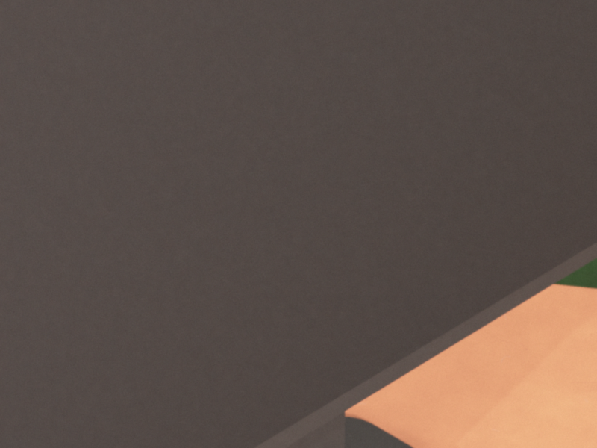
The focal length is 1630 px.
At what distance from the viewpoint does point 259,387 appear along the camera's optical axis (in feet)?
2.333

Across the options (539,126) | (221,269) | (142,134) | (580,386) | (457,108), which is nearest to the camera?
(142,134)

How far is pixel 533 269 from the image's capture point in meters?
0.844

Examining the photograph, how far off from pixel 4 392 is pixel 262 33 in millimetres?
168

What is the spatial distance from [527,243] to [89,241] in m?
0.298

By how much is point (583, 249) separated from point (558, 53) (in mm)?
132

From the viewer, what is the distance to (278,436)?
28.94 inches

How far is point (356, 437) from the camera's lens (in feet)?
2.932

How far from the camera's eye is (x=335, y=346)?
2.431 ft

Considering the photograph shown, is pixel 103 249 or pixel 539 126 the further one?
pixel 539 126

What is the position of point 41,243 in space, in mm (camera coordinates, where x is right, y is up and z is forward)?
(-92, -7, 587)

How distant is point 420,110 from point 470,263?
0.107 meters

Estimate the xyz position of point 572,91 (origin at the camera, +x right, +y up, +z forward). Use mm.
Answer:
(135, 66, 808)

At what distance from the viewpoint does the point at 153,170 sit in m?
0.615

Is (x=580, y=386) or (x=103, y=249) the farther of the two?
(x=580, y=386)

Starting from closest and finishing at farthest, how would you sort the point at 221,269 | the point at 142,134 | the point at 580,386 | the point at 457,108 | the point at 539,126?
1. the point at 142,134
2. the point at 221,269
3. the point at 457,108
4. the point at 539,126
5. the point at 580,386

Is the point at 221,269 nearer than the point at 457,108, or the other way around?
the point at 221,269

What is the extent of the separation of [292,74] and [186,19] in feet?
0.222

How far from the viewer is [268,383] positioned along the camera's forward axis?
2.344 ft

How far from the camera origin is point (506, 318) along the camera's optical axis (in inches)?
40.00

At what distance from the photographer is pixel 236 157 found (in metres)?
0.647

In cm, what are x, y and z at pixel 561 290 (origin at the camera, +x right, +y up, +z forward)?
(16.8, -4.3, 104.4)

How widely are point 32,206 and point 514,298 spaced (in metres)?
0.337
